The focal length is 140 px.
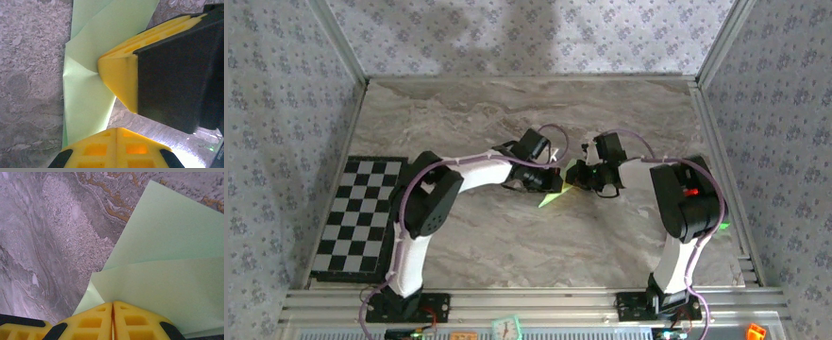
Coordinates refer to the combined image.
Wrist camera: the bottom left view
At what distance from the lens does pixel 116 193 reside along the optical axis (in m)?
0.084

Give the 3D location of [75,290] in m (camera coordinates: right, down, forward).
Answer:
(-0.034, 0.031, 0.125)

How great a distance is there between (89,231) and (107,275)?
0.119 ft

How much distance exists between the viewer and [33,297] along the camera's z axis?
0.198m

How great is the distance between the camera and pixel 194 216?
0.057 meters

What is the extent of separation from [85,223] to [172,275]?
0.241ft

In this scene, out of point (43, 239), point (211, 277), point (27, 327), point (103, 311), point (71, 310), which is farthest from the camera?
point (43, 239)

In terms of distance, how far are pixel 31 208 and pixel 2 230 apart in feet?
0.496

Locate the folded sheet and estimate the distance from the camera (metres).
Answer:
[168, 277], 0.065 metres

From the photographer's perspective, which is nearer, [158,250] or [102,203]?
[158,250]

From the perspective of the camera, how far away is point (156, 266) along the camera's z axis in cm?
6.9

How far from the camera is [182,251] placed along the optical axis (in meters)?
0.060

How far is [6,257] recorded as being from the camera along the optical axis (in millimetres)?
274

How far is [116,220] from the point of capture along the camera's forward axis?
3.40 inches

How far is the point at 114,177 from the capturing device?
8.4 centimetres

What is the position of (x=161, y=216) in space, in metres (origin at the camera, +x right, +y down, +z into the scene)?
(0.024, -0.019, 0.065)

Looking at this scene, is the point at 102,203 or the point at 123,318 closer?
the point at 123,318

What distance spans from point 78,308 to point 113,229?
2.99 inches
